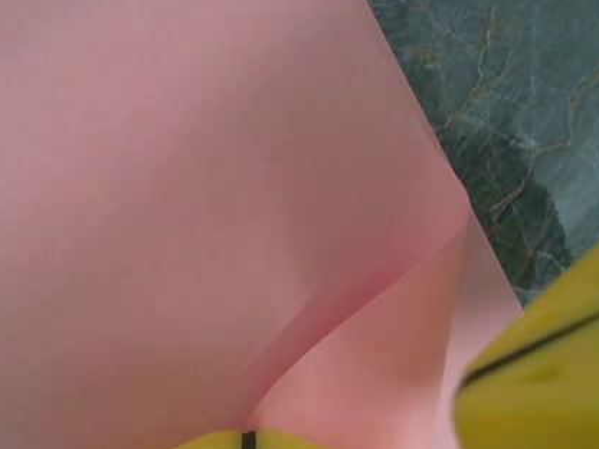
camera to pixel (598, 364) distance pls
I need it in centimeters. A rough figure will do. about 6 cm
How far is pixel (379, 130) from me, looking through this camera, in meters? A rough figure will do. about 0.11 m
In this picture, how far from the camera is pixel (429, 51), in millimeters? about 111 mm
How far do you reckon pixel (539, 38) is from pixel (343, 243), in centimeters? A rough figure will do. about 6 cm
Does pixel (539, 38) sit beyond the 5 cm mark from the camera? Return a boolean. true
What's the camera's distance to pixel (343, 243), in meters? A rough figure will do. about 0.10 m
